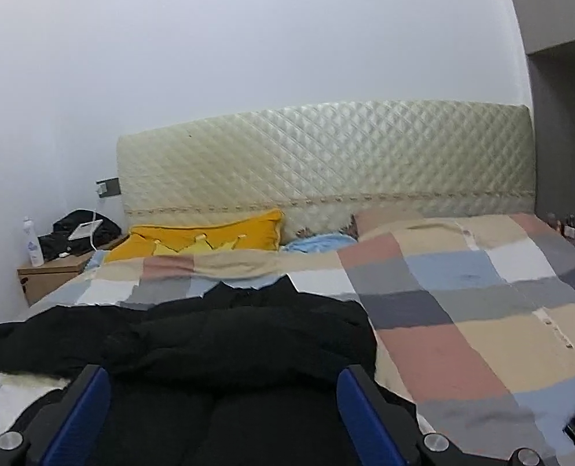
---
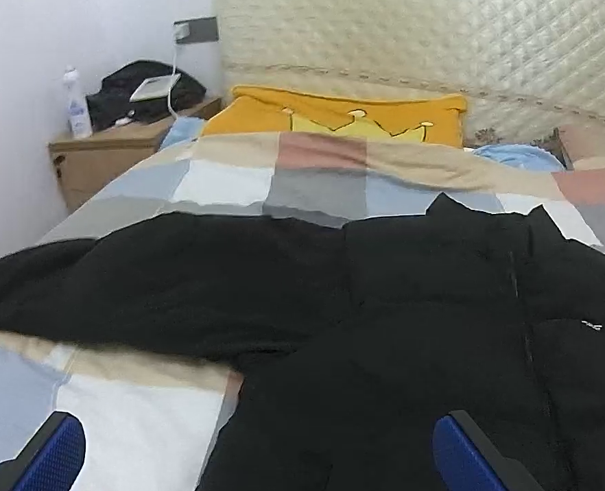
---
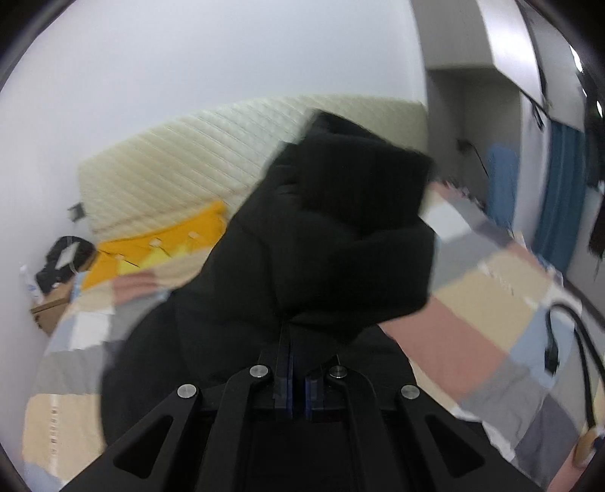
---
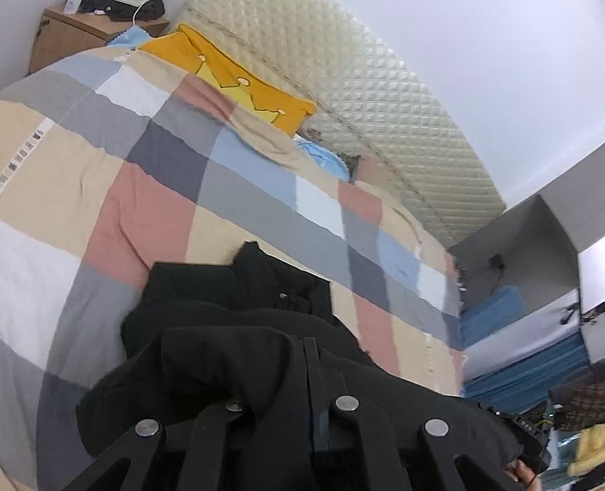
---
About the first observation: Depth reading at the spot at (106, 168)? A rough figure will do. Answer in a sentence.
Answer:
Judging by eye, the spot at (106, 168) is 5 ft from the camera.
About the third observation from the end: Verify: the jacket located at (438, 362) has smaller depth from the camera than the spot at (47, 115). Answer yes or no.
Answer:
yes
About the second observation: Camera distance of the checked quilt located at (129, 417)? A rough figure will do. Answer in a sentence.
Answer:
The camera depth at the checked quilt located at (129, 417) is 1 ft.
